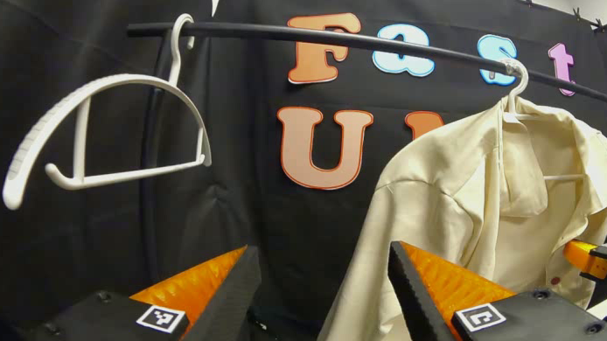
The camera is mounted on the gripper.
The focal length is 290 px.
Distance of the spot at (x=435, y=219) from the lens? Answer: Approximately 338 millimetres.
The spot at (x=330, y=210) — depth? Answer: Roughly 991 millimetres.
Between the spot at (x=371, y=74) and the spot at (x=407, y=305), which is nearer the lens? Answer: Should be the spot at (x=407, y=305).
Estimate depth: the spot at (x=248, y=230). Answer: Roughly 1063 millimetres from the viewpoint.
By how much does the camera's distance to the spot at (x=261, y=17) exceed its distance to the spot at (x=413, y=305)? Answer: Around 878 millimetres deeper.
